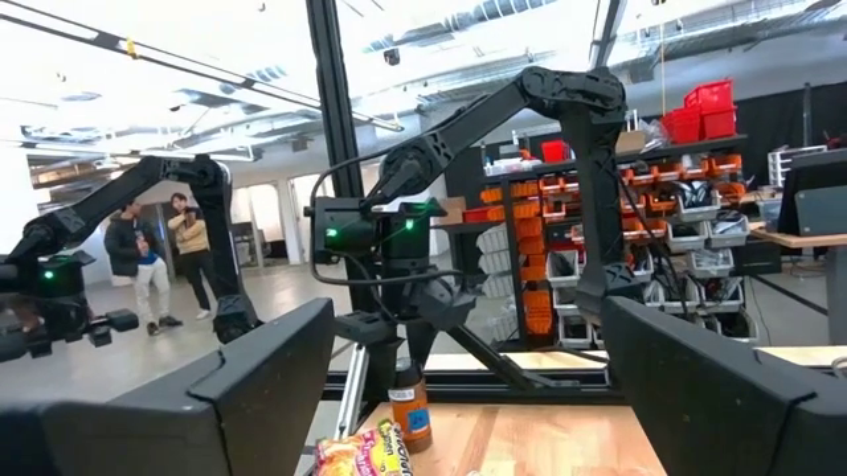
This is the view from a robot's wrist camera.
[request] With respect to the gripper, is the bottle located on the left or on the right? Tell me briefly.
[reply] Left.
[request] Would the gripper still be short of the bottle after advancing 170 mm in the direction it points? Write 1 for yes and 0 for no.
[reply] 1
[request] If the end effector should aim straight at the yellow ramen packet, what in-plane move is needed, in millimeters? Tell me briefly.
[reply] Translate 75 mm left and 308 mm down.
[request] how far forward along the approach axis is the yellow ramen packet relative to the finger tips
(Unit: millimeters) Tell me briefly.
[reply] 237 mm from the fingertips.
